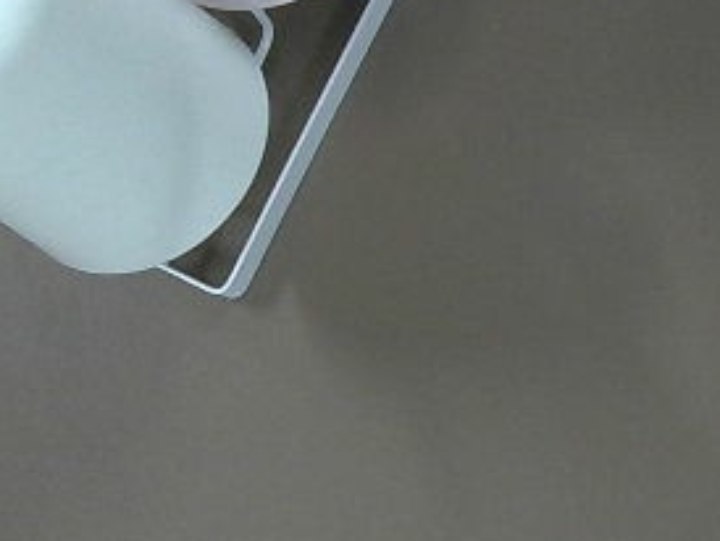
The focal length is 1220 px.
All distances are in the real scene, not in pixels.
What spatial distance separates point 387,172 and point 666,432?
0.123 metres

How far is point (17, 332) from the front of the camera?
1.408ft

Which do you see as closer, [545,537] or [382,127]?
[545,537]

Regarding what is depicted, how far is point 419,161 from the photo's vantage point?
0.399 metres

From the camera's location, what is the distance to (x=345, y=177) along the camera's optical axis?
40.5 cm

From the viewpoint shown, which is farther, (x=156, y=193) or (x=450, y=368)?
(x=450, y=368)

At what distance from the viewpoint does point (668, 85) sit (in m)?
0.380

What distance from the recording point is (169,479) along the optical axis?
0.408 meters

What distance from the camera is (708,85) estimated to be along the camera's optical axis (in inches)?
14.83

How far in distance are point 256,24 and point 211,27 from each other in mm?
102

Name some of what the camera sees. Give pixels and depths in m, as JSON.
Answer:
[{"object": "cup rack", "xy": [314, 135], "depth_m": 0.408}]

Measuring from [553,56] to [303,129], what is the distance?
0.279ft

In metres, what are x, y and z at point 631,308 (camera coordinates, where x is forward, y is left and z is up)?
(0.375, -0.085, -0.012)

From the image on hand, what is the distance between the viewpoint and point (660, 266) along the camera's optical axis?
37.4 cm

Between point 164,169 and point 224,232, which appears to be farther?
point 224,232

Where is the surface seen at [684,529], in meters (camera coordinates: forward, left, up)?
(0.362, -0.098, -0.079)

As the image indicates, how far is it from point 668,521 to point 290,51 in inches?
7.71

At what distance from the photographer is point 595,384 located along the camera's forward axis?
1.229ft
